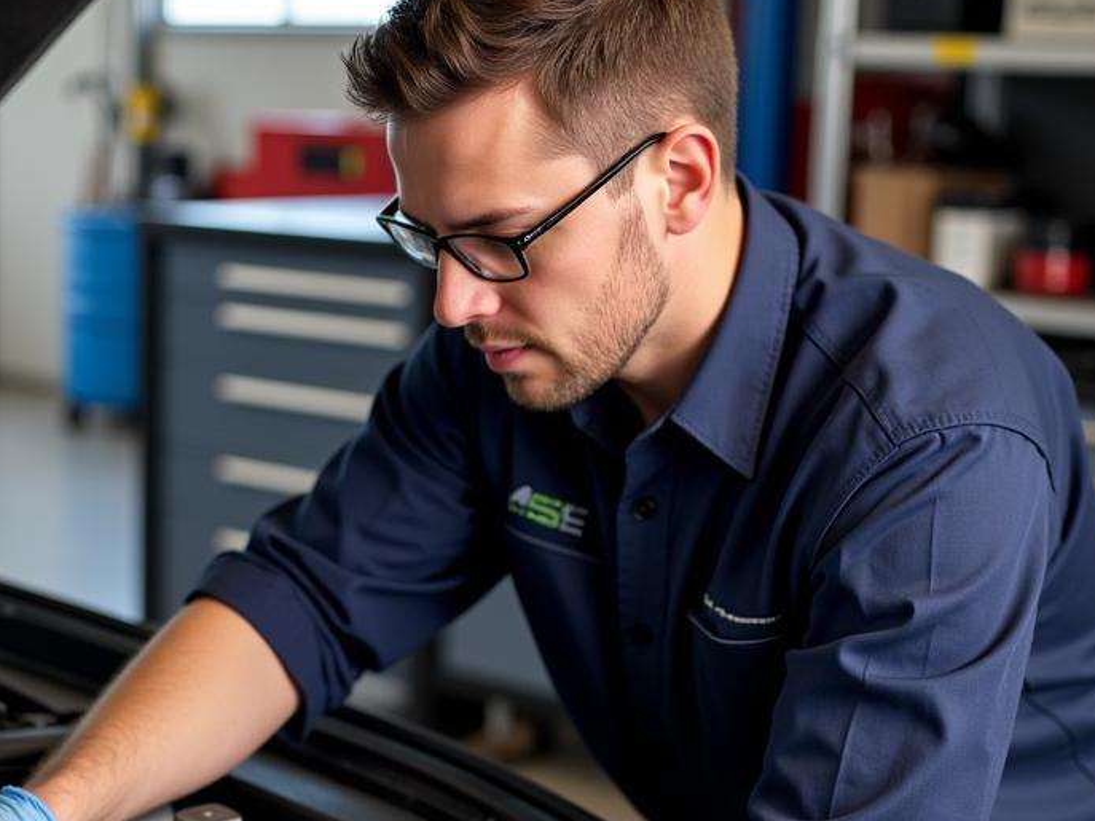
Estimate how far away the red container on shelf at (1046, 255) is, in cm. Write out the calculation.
Opposite edges: (1011, 262), (1091, 261)
Actual size: about 13.1 cm
Size in pixels = sqrt((1091 - 1011)^2 + (262 - 261)^2) = 80 px
Focal length: about 2000 px
Depth = focal length * actual size / size in pixels = 2000 * 13.1 / 80 = 327.5 cm
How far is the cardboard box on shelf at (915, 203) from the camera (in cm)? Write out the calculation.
Opposite edges: (849, 184), (1006, 197)
Actual size: about 27.0 cm
Size in pixels = sqrt((1006 - 849)^2 + (197 - 184)^2) = 158 px
Depth = focal length * actual size / size in pixels = 2000 * 27.0 / 158 = 341.8 cm
